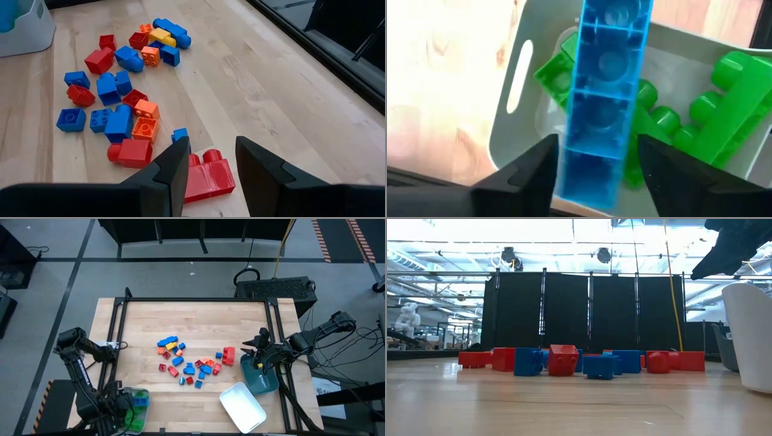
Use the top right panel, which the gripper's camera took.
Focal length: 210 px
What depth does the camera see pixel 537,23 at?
15.1 cm.

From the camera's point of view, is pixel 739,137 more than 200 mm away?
Nope.

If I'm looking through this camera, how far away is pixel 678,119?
18.0 cm.

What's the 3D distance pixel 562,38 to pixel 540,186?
15.9 cm.

